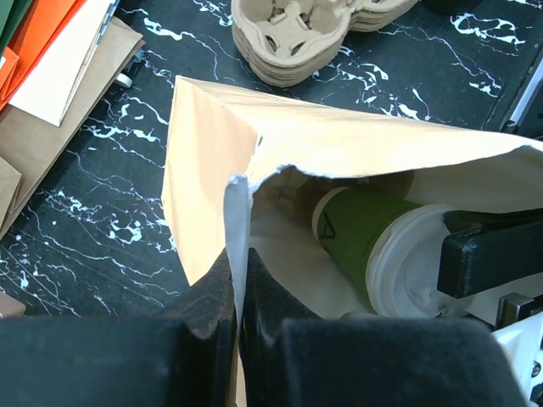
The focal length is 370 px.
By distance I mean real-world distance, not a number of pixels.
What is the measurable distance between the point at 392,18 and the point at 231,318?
1.367ft

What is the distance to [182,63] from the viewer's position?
0.443m

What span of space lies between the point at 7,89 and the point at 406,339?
1.568ft

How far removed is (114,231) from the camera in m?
0.435

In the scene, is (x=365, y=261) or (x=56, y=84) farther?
(x=56, y=84)

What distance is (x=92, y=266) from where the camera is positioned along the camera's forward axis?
1.420 ft

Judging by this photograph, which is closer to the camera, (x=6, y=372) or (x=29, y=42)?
(x=6, y=372)

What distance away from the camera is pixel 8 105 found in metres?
0.397

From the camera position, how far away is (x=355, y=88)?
0.452m

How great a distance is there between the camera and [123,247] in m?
0.435

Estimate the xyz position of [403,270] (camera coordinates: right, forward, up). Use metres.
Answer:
(0.085, 0.241, -0.044)

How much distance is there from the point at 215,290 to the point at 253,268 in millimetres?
21

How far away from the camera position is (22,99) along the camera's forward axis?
389mm

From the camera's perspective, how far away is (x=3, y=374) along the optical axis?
29mm

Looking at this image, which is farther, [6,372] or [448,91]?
[448,91]

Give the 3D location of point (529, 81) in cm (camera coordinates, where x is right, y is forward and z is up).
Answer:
(31.1, 46.2, 14.7)

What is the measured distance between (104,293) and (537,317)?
0.431 metres
